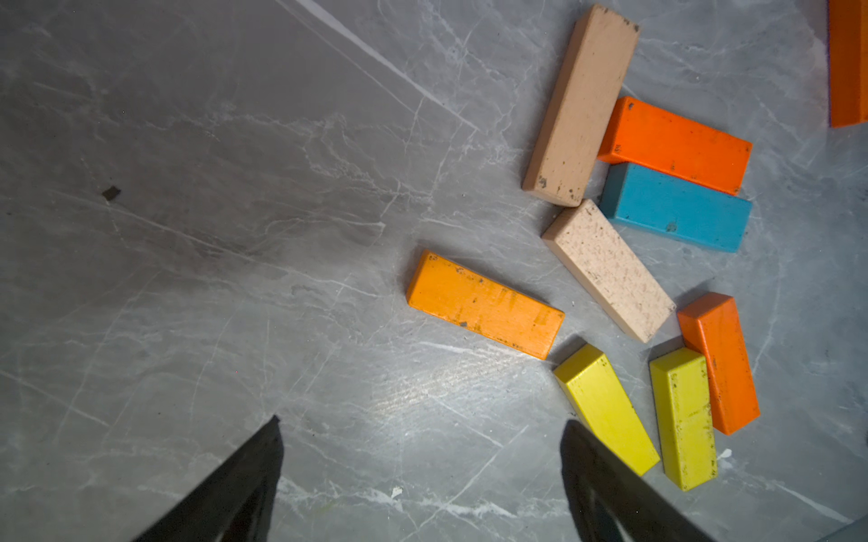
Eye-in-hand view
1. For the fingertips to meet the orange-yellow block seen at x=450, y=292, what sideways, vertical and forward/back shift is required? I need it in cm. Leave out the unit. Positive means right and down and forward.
[1.3, -0.6, 7.2]
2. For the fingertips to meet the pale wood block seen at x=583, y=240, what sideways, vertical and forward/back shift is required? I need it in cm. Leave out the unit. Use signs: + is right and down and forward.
[8.6, -2.6, 9.1]
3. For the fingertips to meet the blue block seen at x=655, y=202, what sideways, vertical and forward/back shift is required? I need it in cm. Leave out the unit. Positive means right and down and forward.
[12.8, -4.2, 10.3]
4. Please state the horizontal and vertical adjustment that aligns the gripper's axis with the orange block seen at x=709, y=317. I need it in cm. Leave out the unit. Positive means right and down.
[17.6, 2.2]
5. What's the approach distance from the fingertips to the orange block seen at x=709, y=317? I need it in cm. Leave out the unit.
9.1
